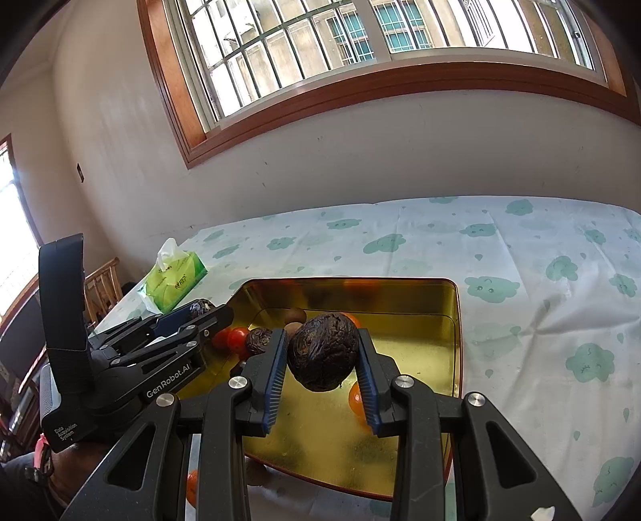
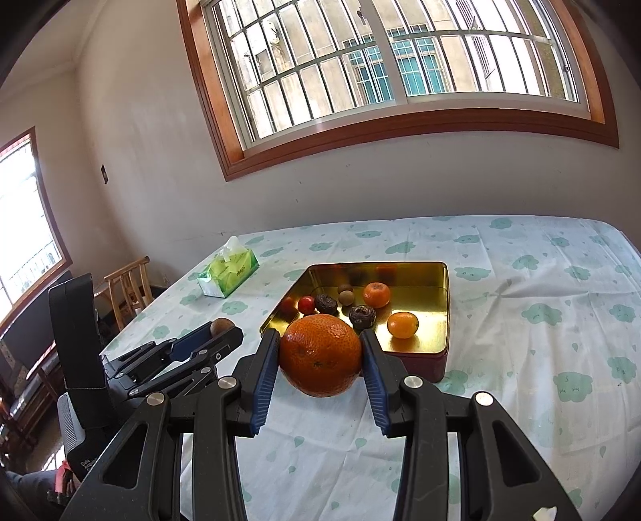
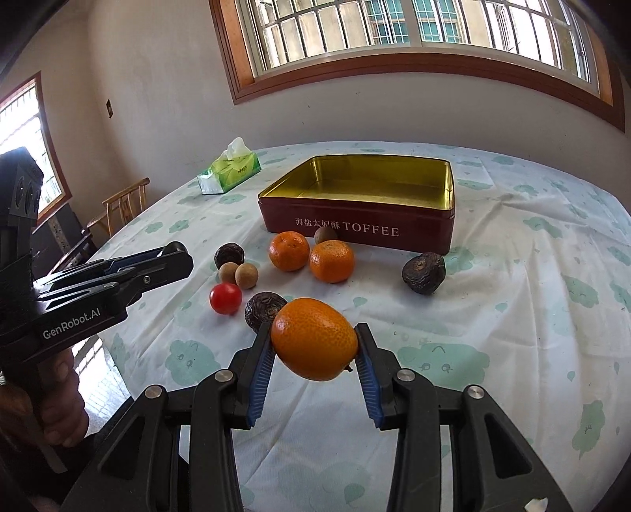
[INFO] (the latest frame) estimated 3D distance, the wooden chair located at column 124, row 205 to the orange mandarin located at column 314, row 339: 154.1 cm
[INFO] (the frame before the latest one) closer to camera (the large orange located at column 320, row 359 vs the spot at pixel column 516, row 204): the large orange located at column 320, row 359
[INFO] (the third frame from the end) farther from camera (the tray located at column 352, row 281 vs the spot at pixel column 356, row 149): the spot at pixel column 356, row 149
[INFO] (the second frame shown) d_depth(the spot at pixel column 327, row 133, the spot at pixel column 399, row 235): 13.4 cm
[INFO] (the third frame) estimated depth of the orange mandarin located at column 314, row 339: 9.5 cm
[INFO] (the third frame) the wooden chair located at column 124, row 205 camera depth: 107.5 cm
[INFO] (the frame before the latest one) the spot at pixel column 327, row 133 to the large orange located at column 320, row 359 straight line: 76.4 cm
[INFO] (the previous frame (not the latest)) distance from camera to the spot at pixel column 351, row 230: 65.6 cm
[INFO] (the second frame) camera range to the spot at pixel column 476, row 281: 34.6 cm
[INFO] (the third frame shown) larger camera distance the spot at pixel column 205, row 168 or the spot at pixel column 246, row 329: the spot at pixel column 205, row 168
